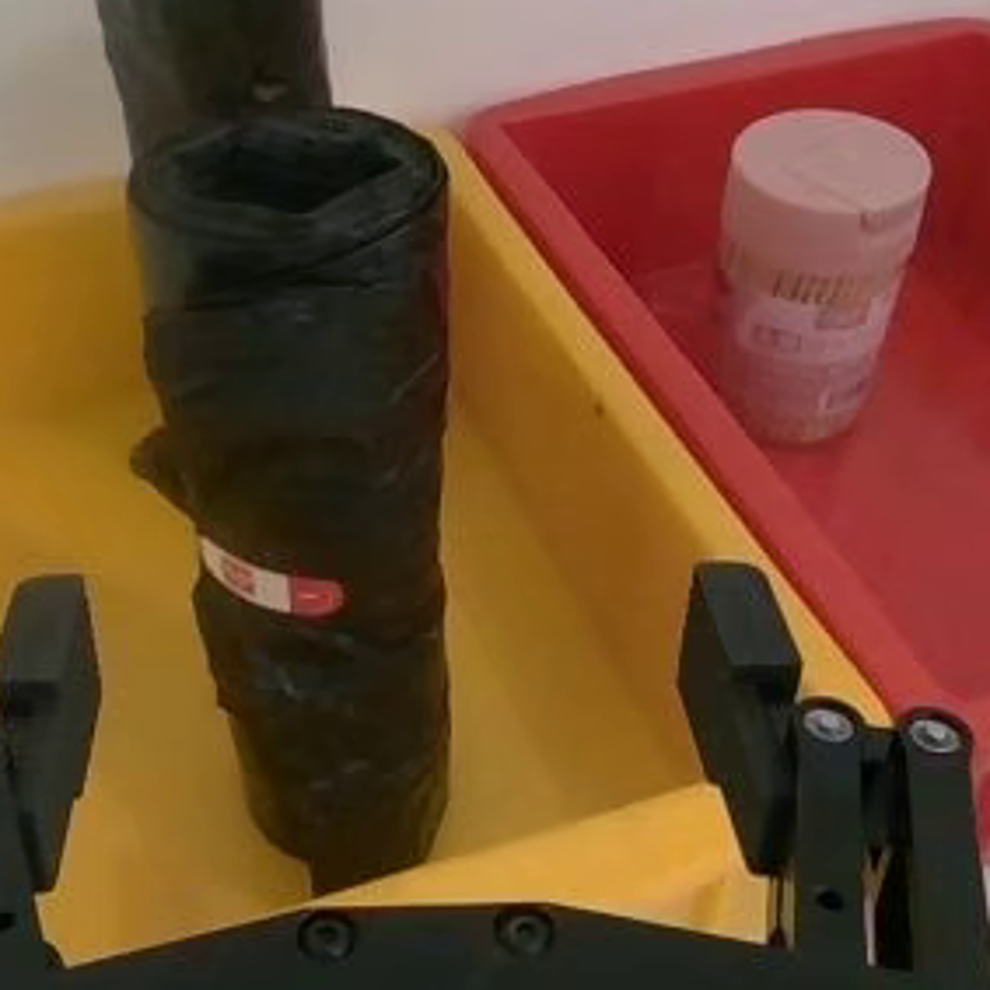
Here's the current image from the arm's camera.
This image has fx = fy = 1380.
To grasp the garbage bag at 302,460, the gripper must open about 4 cm.
